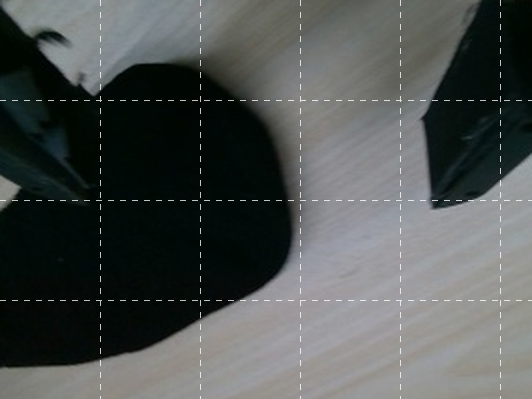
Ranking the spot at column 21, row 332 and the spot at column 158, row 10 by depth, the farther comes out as the spot at column 21, row 332.
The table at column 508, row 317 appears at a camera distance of 136 mm.
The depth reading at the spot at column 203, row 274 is 157 mm.
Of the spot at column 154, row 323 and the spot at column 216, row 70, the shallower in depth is the spot at column 216, row 70.
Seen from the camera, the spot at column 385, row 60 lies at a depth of 113 mm.
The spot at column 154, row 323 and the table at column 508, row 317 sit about 140 mm from each other.
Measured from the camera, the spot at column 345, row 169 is 129 mm away.
